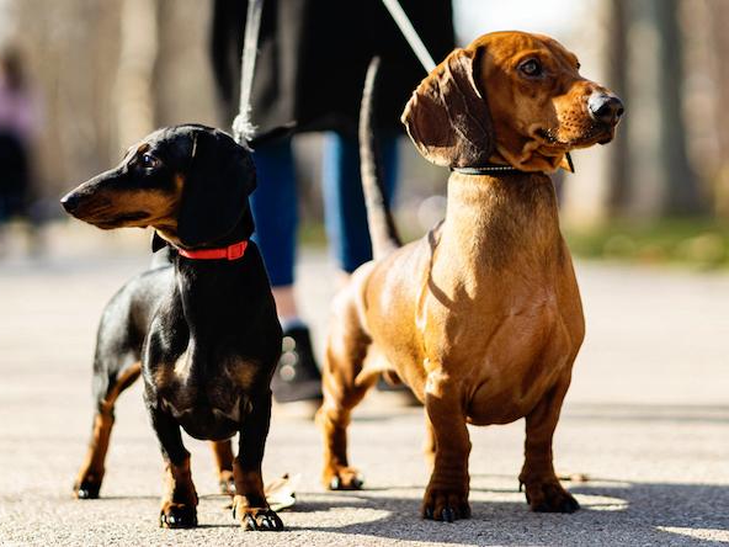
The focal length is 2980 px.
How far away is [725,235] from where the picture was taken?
103 feet

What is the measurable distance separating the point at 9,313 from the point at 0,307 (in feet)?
2.82

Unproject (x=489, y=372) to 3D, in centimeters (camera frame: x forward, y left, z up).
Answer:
(679, -28, -23)

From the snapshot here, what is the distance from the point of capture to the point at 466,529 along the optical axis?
679cm

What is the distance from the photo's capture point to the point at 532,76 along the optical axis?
22.1 ft

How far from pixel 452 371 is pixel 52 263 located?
22.2 meters

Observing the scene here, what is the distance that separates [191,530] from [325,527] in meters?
0.31

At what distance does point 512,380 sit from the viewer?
22.4ft

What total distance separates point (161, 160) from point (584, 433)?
3512 millimetres

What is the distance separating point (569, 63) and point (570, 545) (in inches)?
45.9

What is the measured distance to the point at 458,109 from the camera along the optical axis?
6.81 metres

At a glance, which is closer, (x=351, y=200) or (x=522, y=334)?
(x=522, y=334)

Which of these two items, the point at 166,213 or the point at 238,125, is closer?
the point at 166,213

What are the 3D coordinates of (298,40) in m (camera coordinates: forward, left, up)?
(9.89, 0.22, 0.77)

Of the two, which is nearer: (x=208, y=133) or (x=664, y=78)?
(x=208, y=133)

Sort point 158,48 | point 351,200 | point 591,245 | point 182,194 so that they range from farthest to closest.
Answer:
point 158,48 > point 591,245 > point 351,200 > point 182,194

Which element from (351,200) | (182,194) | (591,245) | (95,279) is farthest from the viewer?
(591,245)

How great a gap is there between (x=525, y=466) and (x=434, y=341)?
19.5 inches

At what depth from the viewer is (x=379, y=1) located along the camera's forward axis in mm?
9890

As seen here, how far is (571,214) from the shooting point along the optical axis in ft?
145

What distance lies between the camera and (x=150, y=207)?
644 centimetres

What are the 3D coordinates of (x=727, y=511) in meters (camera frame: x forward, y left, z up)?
(7.18, -0.87, -0.57)

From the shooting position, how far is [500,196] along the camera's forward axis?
22.4 ft
